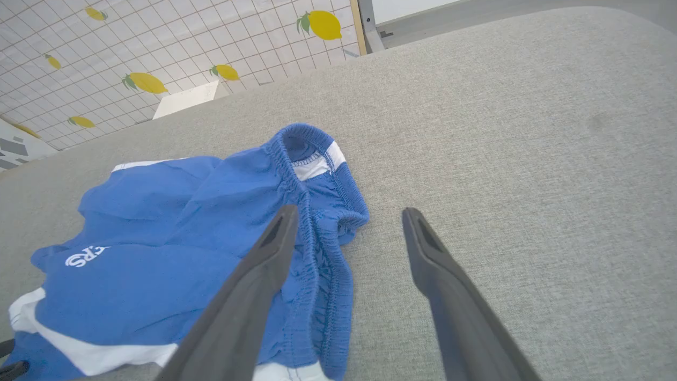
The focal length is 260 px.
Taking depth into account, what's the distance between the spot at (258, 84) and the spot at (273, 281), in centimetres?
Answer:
91.0 cm
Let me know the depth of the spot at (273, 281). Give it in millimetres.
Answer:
81 mm
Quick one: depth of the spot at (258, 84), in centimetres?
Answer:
87.3 cm
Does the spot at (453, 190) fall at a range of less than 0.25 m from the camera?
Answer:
Yes
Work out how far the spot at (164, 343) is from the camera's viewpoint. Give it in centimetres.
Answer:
16.8 cm
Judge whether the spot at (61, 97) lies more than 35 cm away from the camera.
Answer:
Yes
